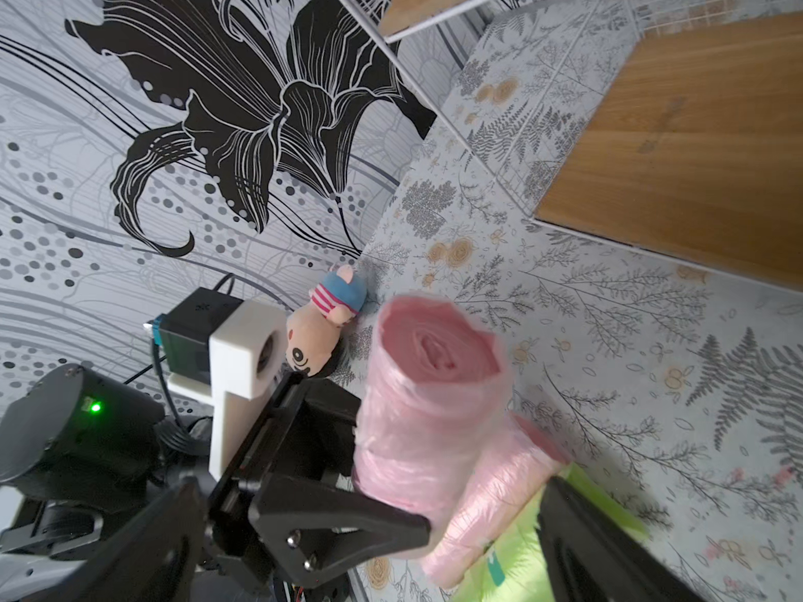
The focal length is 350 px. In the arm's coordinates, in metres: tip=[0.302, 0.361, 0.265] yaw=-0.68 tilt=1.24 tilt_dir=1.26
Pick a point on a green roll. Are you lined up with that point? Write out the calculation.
Green roll: at (505, 579)
Going straight down, the gripper lands at: (640, 539)
Error right in the picture ≈ -0.080 m
Error up in the picture ≈ -0.022 m
Picture right, in the arm's axes = (cos(yaw), sin(yaw)) = (cos(-0.68), sin(-0.68)) = (0.778, -0.629)
Picture up, in the arm's axes = (-sin(yaw), cos(yaw)) = (0.629, 0.778)
Move = error right × picture right + error up × picture up = -0.080 × (0.778, -0.629) + (-0.022) × (0.629, 0.778) = (-0.076, 0.033) m
Target = tip + move = (0.302, 0.361) + (-0.076, 0.033) = (0.226, 0.394) m
Distance to move = √((-0.076)² + 0.033²) = 0.083 m
Lined up (within 0.02 m)? 0.083 ≥ 0.02, so no
